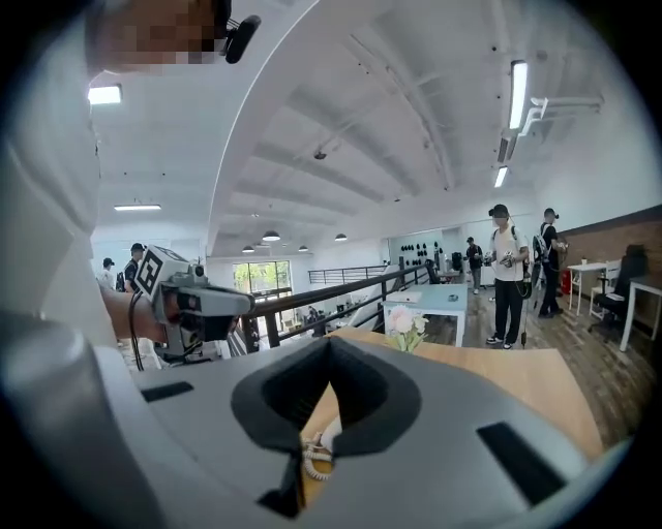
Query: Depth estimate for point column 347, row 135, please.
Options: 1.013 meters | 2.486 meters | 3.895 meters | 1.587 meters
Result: 2.486 meters
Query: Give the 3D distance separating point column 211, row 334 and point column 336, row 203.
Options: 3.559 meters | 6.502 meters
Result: 6.502 meters
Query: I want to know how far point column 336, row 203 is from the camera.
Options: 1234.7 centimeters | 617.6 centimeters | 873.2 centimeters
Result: 617.6 centimeters
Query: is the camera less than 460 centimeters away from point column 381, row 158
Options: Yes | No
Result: Yes
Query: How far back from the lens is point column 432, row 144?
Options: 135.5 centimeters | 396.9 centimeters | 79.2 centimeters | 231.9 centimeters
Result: 231.9 centimeters
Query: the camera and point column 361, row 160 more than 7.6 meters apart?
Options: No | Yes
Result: No
